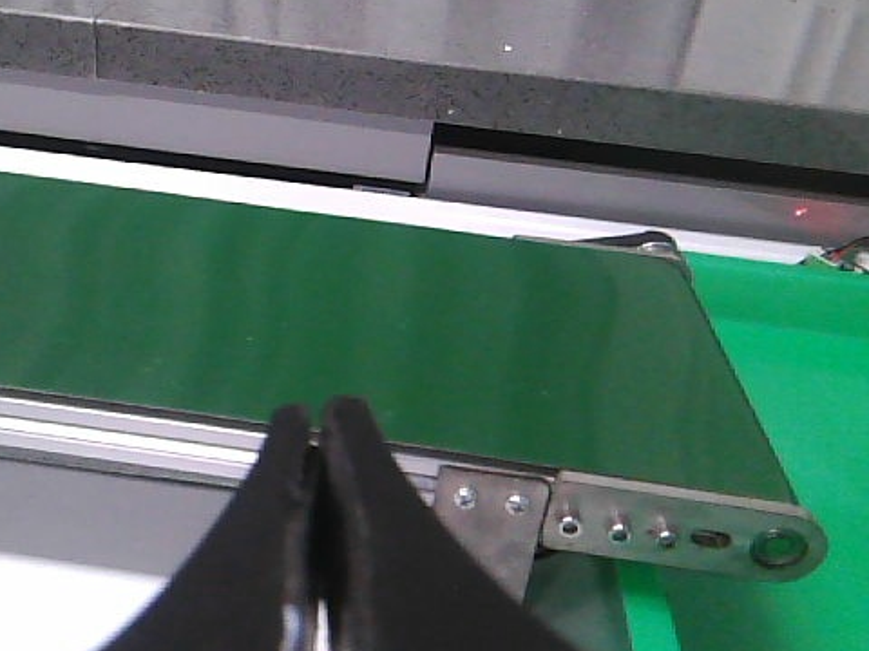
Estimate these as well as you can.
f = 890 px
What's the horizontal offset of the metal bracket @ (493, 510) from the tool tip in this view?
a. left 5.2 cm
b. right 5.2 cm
b
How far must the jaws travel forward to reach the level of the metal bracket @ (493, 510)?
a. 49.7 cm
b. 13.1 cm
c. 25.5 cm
b
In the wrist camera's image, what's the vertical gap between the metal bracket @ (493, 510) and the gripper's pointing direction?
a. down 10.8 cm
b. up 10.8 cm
a
